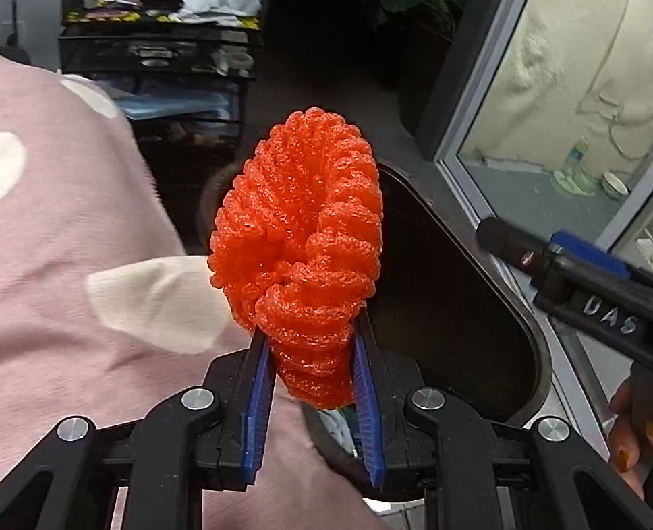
Q: Along the optical axis, what's the offset from the pink dotted cloth at pixel (x=30, y=304) to pixel (x=495, y=123)? Tell me briefly. Not visible? Then just say "none".
A: Roughly 1396 mm.
Q: What depth would a depth sensor at the camera report for the dark trash bin at pixel (x=536, y=344)? Tell me briefly. Not visible? Then just say "none".
A: Roughly 298 mm from the viewpoint.
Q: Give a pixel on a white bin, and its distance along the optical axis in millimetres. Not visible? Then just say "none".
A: none
Q: Say whether pixel (x=126, y=214) is located less than 480 mm from the camera that shot this.
A: yes
